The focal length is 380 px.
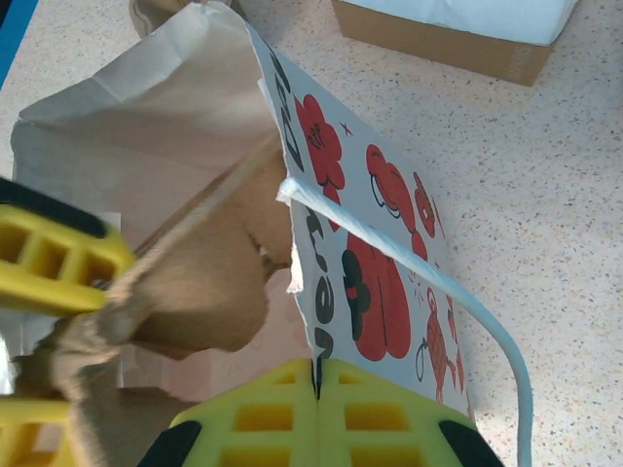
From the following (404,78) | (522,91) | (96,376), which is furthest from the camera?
(404,78)

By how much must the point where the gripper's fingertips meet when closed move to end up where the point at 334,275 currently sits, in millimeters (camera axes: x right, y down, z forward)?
(4, -24, 11)

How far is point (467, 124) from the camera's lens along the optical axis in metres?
0.368

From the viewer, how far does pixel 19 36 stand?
608mm

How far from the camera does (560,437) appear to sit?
30.2cm

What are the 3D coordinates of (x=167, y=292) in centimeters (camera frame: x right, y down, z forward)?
(-4.2, 1.6, 10.9)

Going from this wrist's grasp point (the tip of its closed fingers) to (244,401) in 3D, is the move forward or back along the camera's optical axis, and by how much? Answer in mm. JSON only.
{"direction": "back", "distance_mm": 23}

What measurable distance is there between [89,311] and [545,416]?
0.347m

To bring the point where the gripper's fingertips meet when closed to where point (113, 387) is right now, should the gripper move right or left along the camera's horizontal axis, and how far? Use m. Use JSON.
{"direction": "left", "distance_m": 0.055}

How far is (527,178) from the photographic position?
343mm

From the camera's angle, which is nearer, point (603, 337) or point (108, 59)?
point (603, 337)

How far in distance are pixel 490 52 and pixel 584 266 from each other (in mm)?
203

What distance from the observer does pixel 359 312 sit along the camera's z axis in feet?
0.376

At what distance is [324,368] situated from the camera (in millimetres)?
82

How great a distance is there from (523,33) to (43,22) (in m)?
0.678

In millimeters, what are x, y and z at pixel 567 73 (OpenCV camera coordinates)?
(235, -152, 348)

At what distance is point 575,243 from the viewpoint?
322 mm

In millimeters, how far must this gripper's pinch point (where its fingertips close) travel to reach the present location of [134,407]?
57

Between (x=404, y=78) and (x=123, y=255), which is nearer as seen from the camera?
(x=123, y=255)

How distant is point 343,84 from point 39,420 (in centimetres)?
40.0

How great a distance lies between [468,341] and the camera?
0.334m

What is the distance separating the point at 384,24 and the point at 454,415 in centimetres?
38.8

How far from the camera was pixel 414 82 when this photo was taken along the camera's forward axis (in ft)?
1.282

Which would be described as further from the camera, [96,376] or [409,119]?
[409,119]

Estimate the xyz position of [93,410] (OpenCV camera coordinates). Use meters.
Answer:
(-0.056, 0.044, 0.096)

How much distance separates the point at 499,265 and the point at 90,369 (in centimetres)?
32.8

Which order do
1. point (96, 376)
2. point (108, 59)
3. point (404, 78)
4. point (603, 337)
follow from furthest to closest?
point (108, 59)
point (404, 78)
point (603, 337)
point (96, 376)
